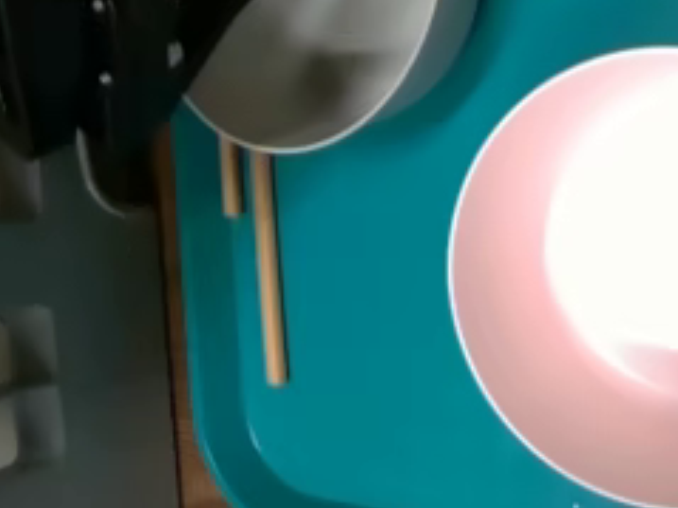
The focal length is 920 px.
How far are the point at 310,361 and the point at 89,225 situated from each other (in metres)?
0.105

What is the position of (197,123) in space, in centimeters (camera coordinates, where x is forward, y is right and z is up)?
(37.2, -5.5, 5.2)

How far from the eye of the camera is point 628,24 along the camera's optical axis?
27.2 centimetres

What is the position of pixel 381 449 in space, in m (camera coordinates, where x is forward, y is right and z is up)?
(0.345, 0.017, -0.073)

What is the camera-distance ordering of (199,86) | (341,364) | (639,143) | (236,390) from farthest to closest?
(236,390)
(341,364)
(199,86)
(639,143)

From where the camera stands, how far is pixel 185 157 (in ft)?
1.228

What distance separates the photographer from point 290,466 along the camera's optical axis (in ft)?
1.223

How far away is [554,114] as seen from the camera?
0.250m

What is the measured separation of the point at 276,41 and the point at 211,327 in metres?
0.121

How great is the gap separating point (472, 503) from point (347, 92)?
5.90 inches

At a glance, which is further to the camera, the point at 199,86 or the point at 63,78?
the point at 199,86

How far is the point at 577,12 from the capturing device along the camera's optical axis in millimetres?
281

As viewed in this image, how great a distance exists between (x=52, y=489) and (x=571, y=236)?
224 mm

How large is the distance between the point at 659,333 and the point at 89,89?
0.576 ft

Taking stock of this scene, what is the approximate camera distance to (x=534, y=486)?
0.309 m

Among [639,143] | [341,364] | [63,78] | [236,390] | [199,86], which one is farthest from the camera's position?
[236,390]

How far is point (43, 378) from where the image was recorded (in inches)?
14.52

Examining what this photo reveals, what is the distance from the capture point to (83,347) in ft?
1.244

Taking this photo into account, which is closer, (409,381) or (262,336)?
(409,381)

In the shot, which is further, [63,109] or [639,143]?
[639,143]

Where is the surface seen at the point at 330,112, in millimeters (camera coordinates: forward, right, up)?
(305, -2, 47)

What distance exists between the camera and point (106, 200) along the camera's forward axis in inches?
15.13

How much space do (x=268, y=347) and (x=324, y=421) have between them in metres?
0.036
